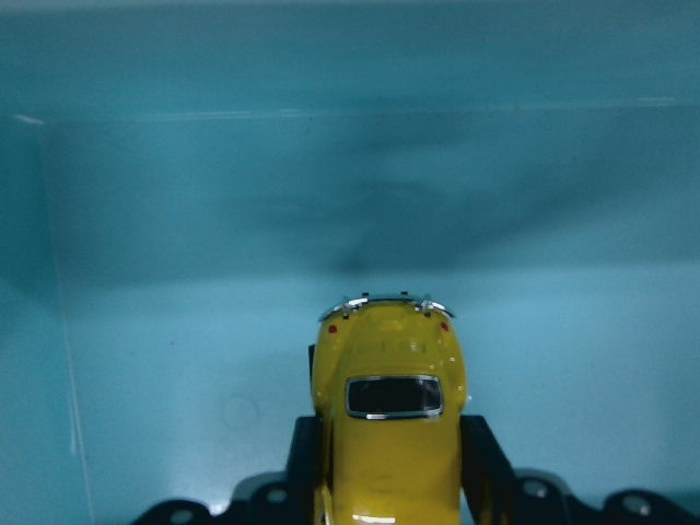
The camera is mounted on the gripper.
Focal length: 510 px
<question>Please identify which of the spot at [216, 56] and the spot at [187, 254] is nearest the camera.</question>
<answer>spot at [216, 56]</answer>
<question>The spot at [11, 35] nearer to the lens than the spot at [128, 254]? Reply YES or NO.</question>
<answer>YES</answer>
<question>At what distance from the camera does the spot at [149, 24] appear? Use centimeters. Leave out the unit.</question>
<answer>13.6</answer>
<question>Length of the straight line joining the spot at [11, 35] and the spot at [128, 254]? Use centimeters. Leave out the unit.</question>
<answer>8.8</answer>
